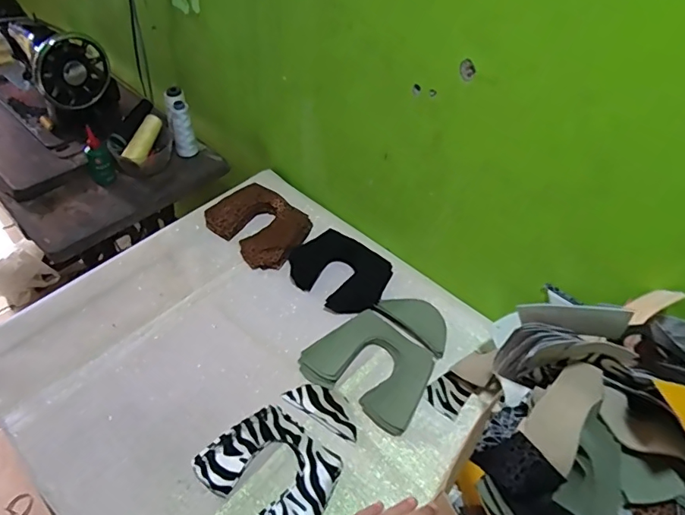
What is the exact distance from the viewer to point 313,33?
70.9 centimetres

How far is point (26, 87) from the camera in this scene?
107.0cm

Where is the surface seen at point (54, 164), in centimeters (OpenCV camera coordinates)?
(-56.8, -18.2, 90.0)

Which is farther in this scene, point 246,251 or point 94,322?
point 246,251

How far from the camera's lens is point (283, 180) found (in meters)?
0.936

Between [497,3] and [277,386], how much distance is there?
51.3 centimetres

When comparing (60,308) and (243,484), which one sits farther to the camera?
(60,308)

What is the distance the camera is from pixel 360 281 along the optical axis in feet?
2.511

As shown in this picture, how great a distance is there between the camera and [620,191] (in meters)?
0.547

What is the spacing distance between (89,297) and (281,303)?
0.299 metres

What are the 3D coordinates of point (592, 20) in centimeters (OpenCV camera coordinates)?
(22.6, -21.8, 47.9)

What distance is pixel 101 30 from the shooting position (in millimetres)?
1154

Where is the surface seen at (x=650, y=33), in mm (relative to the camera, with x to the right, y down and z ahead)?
(265, -195, 460)

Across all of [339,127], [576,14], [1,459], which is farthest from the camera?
[1,459]

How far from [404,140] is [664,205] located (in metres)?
0.313

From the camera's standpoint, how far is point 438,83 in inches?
24.16

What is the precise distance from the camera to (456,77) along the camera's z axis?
0.592 metres

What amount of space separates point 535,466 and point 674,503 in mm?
129

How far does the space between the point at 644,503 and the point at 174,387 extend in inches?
21.11

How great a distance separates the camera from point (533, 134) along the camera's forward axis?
1.870 ft

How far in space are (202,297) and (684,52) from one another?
2.106 ft

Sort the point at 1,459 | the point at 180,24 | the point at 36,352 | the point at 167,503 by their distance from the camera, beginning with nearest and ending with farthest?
the point at 167,503 < the point at 36,352 < the point at 180,24 < the point at 1,459
